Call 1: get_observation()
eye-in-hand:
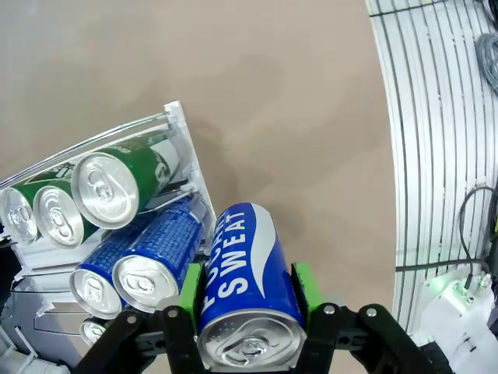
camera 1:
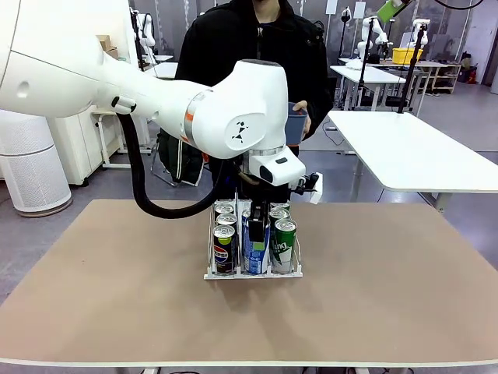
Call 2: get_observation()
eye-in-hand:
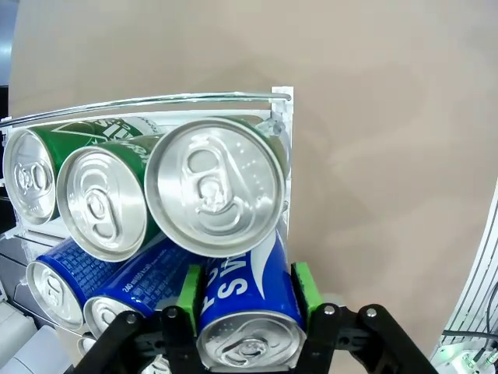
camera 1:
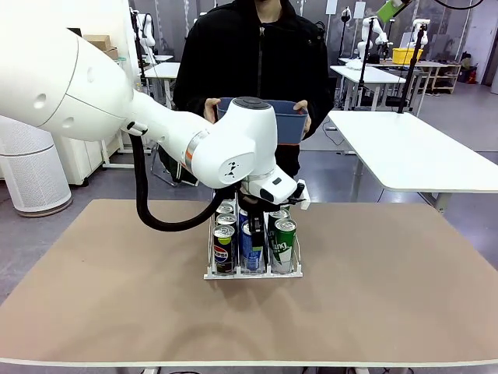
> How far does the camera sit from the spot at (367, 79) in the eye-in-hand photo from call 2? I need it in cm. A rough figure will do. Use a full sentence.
As far as I can tell, the spot at (367, 79) in the eye-in-hand photo from call 2 is 21 centimeters from the camera.
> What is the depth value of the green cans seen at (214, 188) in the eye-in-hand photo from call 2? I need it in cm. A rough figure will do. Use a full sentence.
In camera coordinates, the green cans seen at (214, 188) in the eye-in-hand photo from call 2 has a depth of 10 centimeters.
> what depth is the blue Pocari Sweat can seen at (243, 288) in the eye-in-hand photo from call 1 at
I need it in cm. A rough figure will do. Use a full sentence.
The scene depth at the blue Pocari Sweat can seen at (243, 288) in the eye-in-hand photo from call 1 is 11 centimeters.
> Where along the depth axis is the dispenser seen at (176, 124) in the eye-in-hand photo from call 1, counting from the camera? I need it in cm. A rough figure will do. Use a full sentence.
The distance between the lens and the dispenser seen at (176, 124) in the eye-in-hand photo from call 1 is 28 centimeters.
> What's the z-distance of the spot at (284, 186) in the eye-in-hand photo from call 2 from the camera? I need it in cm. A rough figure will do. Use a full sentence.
The depth of the spot at (284, 186) in the eye-in-hand photo from call 2 is 10 centimeters.
